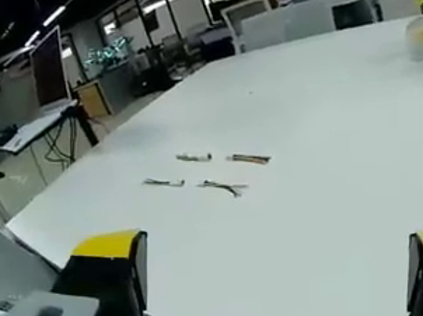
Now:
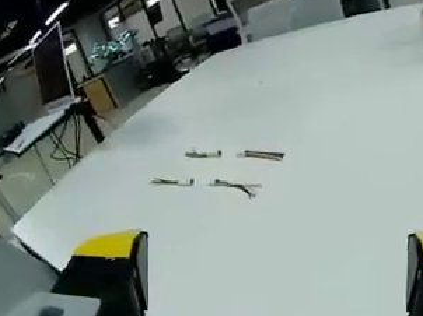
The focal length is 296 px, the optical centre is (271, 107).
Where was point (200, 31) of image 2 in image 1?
[195, 40]
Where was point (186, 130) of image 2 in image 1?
[179, 136]
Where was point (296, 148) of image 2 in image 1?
[285, 154]
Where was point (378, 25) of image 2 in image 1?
[367, 38]
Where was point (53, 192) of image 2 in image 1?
[47, 193]
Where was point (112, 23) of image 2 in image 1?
[108, 28]
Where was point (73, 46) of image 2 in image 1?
[69, 51]
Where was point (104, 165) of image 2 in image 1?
[98, 168]
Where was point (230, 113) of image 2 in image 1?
[222, 120]
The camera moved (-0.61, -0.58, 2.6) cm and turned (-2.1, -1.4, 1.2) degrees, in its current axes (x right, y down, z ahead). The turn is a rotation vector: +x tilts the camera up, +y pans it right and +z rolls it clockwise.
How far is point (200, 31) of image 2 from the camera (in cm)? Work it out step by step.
Same point in image 1: (195, 40)
Lens distortion: small
Corrected for the turn = (195, 40) rotated by (2.1, 1.4, -1.2) degrees = (201, 30)
Disparity in x = 201 - 200 = 1 px, too small to triangulate
Estimated depth: about 516.7 cm
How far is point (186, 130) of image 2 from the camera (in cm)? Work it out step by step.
Same point in image 1: (179, 136)
Lens distortion: small
Corrected for the turn = (179, 136) rotated by (2.1, 1.4, -1.2) degrees = (188, 127)
Disparity in y = 127 - 130 = -3 px, too small to triangulate
Estimated depth: about 63.8 cm
